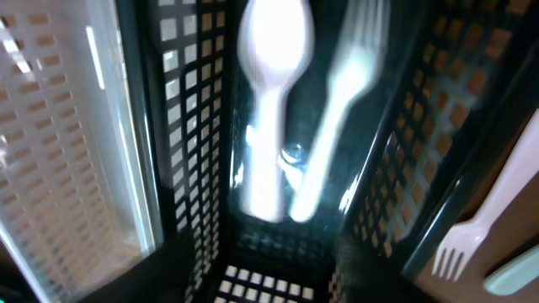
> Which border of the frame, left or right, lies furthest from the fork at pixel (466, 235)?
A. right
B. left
B
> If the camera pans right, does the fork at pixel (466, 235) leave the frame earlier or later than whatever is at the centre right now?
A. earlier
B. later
B
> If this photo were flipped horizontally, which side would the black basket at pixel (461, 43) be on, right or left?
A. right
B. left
B
